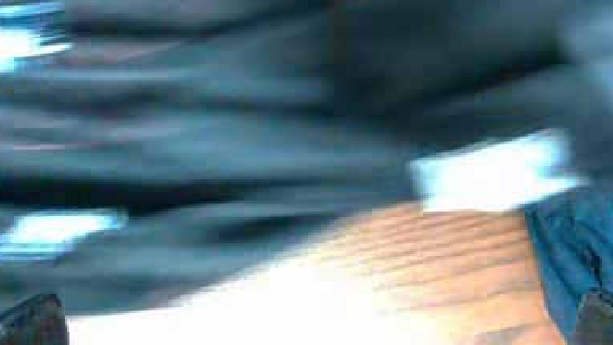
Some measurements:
[request] the jersey at (130, 133) less than 0.31 m from the end effector fingertips
[reply] Yes.
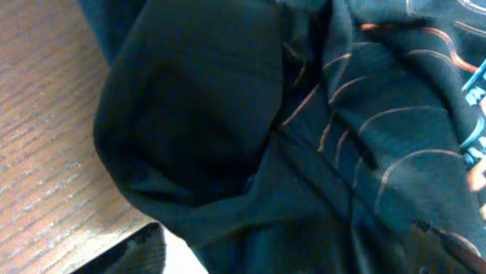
[request] the jersey at (412, 86) less than 0.13 m from the end effector fingertips
[reply] Yes.
